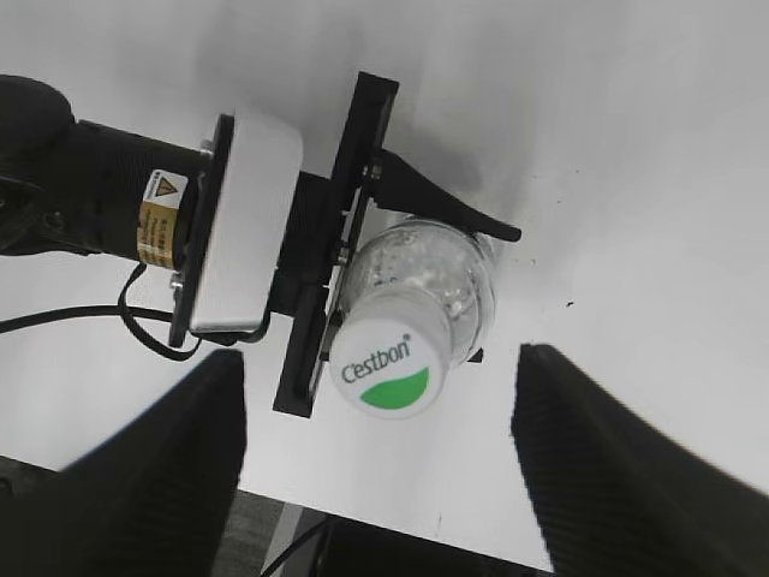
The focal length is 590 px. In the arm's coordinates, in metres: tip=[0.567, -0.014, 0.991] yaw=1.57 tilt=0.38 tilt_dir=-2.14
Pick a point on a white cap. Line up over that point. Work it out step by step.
White cap: pixel (391, 349)
Where the gripper would land: (417, 341)
Gap right in the picture: about -0.007 m
Gap up in the picture: about -0.003 m
Picture right, in the arm's axes = (cos(yaw), sin(yaw)) = (cos(1.57), sin(1.57)) = (0.001, 1.000)
Picture up, in the arm's axes = (-sin(yaw), cos(yaw)) = (-1.000, 0.001)
Move = gap right * picture right + gap up * picture up = -0.007 * (0.001, 1.000) + (-0.003) * (-1.000, 0.001) = (0.003, -0.007) m
New position = tip + move = (0.567, -0.014) + (0.003, -0.007) = (0.570, -0.021) m
Length of the move = sqrt(0.003^2 + (-0.007)^2) = 0.008 m
Lined up already (within 0.02 m)? 0.008 < 0.02, so yes
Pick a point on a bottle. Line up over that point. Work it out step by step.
Bottle: pixel (417, 293)
Where the gripper would land: (417, 341)
Gap right in the picture: about -0.005 m
Gap up in the picture: about 0.007 m
Picture right, in the arm's axes = (cos(yaw), sin(yaw)) = (cos(1.57), sin(1.57)) = (0.001, 1.000)
Picture up, in the arm's axes = (-sin(yaw), cos(yaw)) = (-1.000, 0.001)
Move = gap right * picture right + gap up * picture up = -0.005 * (0.001, 1.000) + 0.007 * (-1.000, 0.001) = (-0.007, -0.005) m
New position = tip + move = (0.567, -0.014) + (-0.007, -0.005) = (0.560, -0.019) m
Length of the move = sqrt((-0.007)^2 + (-0.005)^2) = 0.009 m
Lined up already (within 0.02 m)? 0.009 < 0.02, so yes
